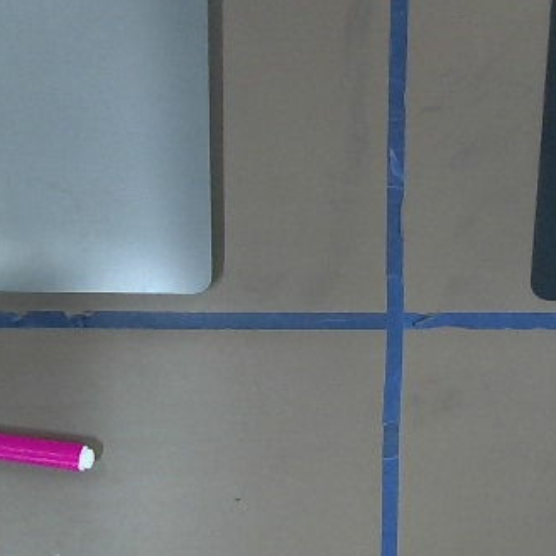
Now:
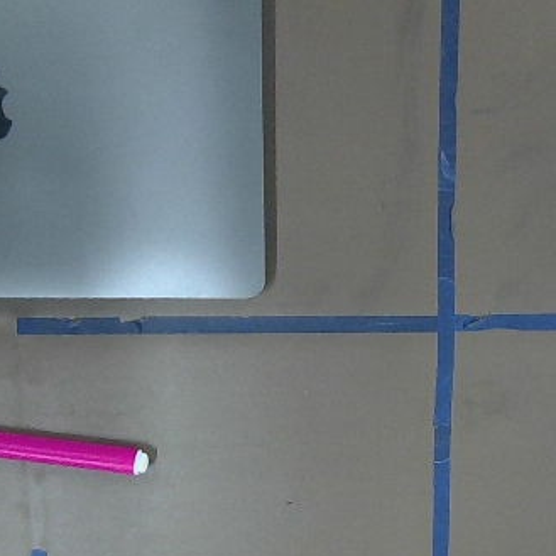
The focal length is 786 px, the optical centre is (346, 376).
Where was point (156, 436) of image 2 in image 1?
[102, 432]
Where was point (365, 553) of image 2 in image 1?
[314, 549]
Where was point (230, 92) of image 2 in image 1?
[177, 85]
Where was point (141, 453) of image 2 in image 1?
[87, 449]
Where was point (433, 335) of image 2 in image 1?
[382, 332]
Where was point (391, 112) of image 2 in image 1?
[340, 108]
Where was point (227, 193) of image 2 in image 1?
[174, 187]
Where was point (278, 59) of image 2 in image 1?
[225, 53]
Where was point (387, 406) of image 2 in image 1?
[336, 403]
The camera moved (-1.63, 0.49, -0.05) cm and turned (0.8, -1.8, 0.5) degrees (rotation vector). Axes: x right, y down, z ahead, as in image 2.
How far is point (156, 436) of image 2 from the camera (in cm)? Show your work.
Match in image 1: (102, 432)
Lens distortion: small
With the camera's turn undone = (102, 432) rotated by (-0.8, 1.8, -0.5) degrees = (129, 444)
Shift in x = 129 - 156 = -27 px
Pixels from centre = 129 - 346 = -217 px
Depth = (focal length × move right - pixels from centre × move ahead) / shift = (786 × (-1.63) - (-217) × (-0.05)) / (-27) = (-1281.18 - 10.85) / (-27) = -1292.03 / (-27) = 47.9 cm
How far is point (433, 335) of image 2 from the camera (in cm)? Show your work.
Match in image 1: (382, 332)
Lens distortion: small
With the camera's turn undone = (382, 332) rotated by (-0.8, 1.8, -0.5) degrees = (406, 343)
Shift in x = 406 - 433 = -27 px
Pixels from centre = 406 - 346 = 60 px
Depth = (focal length × move right - pixels from centre × move ahead) / shift = (786 × (-1.63) - 60 × (-0.05)) / (-27) = (-1281.18 - (-3)) / (-27) = -1278.18 / (-27) = 47.3 cm
